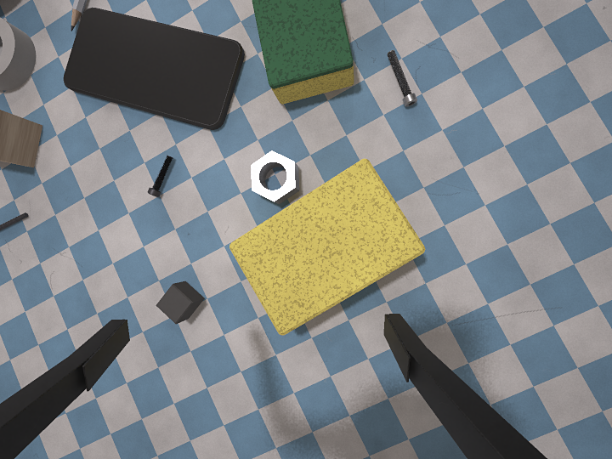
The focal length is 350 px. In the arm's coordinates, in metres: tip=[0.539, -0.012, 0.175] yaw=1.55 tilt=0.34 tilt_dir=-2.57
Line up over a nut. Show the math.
Nut: pixel (265, 167)
Where the gripper would land: (295, 296)
Gap right in the picture: about -0.026 m
Gap up in the picture: about 0.089 m
Picture right, in the arm's axes = (cos(yaw), sin(yaw)) = (cos(1.55), sin(1.55)) = (0.021, 1.000)
Picture up, in the arm's axes = (-sin(yaw), cos(yaw)) = (-1.000, 0.021)
Move = gap right * picture right + gap up * picture up = -0.026 * (0.021, 1.000) + 0.089 * (-1.000, 0.021) = (-0.090, -0.024) m
Goal = tip + move = (0.539, -0.012) + (-0.090, -0.024) = (0.449, -0.036) m
Distance to move = sqrt((-0.090)^2 + (-0.024)^2) = 0.093 m
Lined up to begin with (within 0.02 m)? 0.093 >= 0.02, so no
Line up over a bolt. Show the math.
Bolt: pixel (160, 178)
Where the gripper would land: (295, 296)
Gap right in the picture: about -0.113 m
Gap up in the picture: about 0.087 m
Picture right, in the arm's axes = (cos(yaw), sin(yaw)) = (cos(1.55), sin(1.55)) = (0.021, 1.000)
Picture up, in the arm's axes = (-sin(yaw), cos(yaw)) = (-1.000, 0.021)
Move = gap right * picture right + gap up * picture up = -0.113 * (0.021, 1.000) + 0.087 * (-1.000, 0.021) = (-0.089, -0.111) m
Goal = tip + move = (0.539, -0.012) + (-0.089, -0.111) = (0.450, -0.123) m
Distance to move = sqrt((-0.089)^2 + (-0.111)^2) = 0.142 m
Lined up to begin with (within 0.02 m)? 0.142 >= 0.02, so no
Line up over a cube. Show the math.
Cube: pixel (179, 302)
Where the gripper would land: (295, 296)
Gap right in the picture: about -0.089 m
Gap up in the picture: about -0.008 m
Picture right, in the arm's axes = (cos(yaw), sin(yaw)) = (cos(1.55), sin(1.55)) = (0.021, 1.000)
Picture up, in the arm's axes = (-sin(yaw), cos(yaw)) = (-1.000, 0.021)
Move = gap right * picture right + gap up * picture up = -0.089 * (0.021, 1.000) + (-0.008) * (-1.000, 0.021) = (0.006, -0.089) m
Goal = tip + move = (0.539, -0.012) + (0.006, -0.089) = (0.545, -0.101) m
Distance to move = sqrt(0.006^2 + (-0.089)^2) = 0.089 m
Lined up to begin with (within 0.02 m)? 0.089 >= 0.02, so no
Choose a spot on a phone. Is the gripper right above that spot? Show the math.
Phone: pixel (155, 67)
Where the gripper would land: (295, 296)
Gap right in the picture: about -0.117 m
Gap up in the picture: about 0.175 m
Picture right, in the arm's axes = (cos(yaw), sin(yaw)) = (cos(1.55), sin(1.55)) = (0.021, 1.000)
Picture up, in the arm's axes = (-sin(yaw), cos(yaw)) = (-1.000, 0.021)
Move = gap right * picture right + gap up * picture up = -0.117 * (0.021, 1.000) + 0.175 * (-1.000, 0.021) = (-0.177, -0.113) m
Goal = tip + move = (0.539, -0.012) + (-0.177, -0.113) = (0.362, -0.125) m
Distance to move = sqrt((-0.177)^2 + (-0.113)^2) = 0.210 m
Lined up (within 0.02 m)? 0.210 >= 0.02, so no
